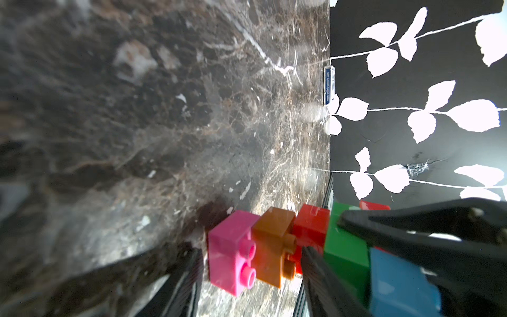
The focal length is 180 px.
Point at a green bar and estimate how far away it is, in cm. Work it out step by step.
Location: (346, 249)
Edges: (323, 254), (368, 254)
Span in the image = 368 - 323 = 45 px
Actual span ≈ 2.1 cm
Depth = focal length * actual span / span in the image = 180 * 2.1 / 45 = 8.4 cm
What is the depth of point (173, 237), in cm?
8.4
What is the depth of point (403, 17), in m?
0.511
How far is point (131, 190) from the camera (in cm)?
6.8
